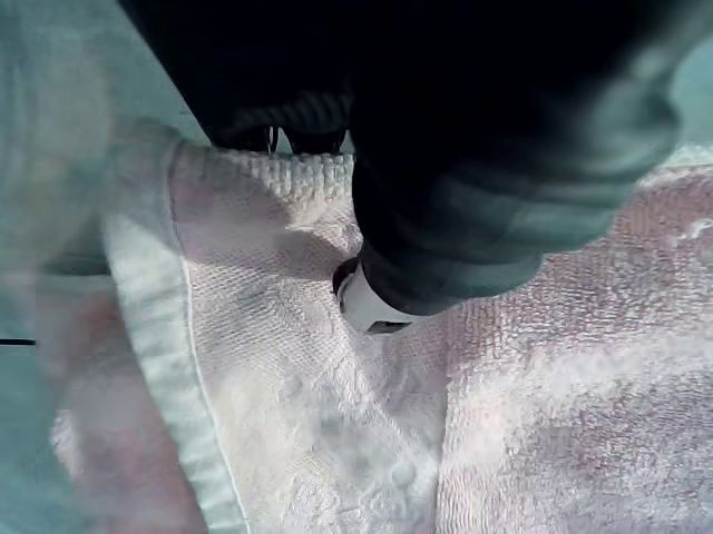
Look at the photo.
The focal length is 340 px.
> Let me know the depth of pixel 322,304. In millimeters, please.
Its depth is about 118 millimetres.
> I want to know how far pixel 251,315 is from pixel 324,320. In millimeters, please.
approx 25 millimetres
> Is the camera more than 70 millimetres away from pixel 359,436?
yes
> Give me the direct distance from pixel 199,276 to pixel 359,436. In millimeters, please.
Looks like 81 millimetres.
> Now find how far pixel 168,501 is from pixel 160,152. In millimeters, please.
About 134 millimetres apart.
